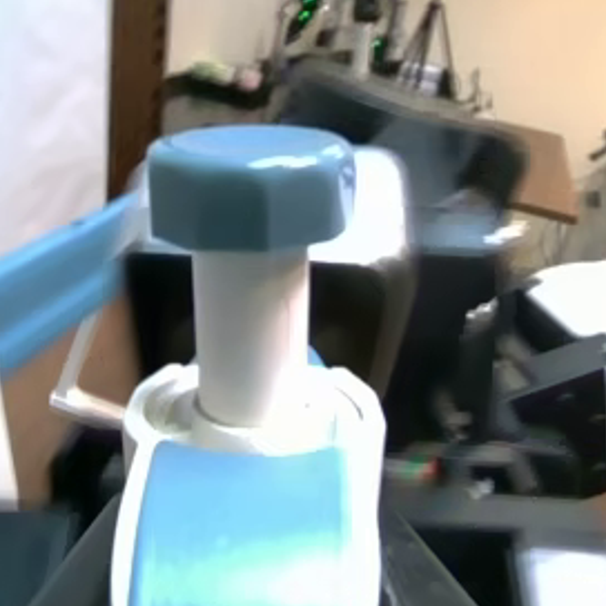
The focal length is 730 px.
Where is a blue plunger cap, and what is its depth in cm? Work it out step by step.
Pixel: (246, 186)
Edge pixels: (148, 188), (353, 188)
Span in the image = 353 - 148 = 205 px
True span ~ 2.0 cm
Depth = focal length * true span / span in the image = 730 * 2.0 / 205 = 7.1 cm
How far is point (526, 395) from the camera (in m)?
0.238
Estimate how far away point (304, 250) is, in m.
0.074
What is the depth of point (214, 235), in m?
0.069
